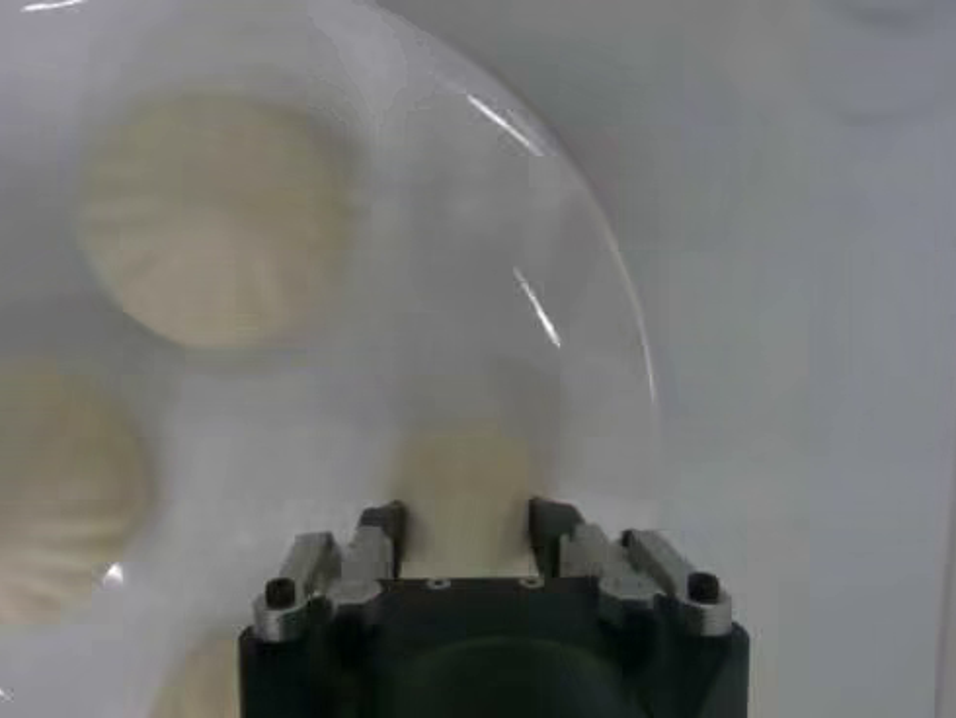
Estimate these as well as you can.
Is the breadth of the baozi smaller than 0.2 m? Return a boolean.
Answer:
True
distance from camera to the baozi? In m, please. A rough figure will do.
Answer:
0.21 m
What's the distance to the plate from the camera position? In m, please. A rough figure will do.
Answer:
0.24 m
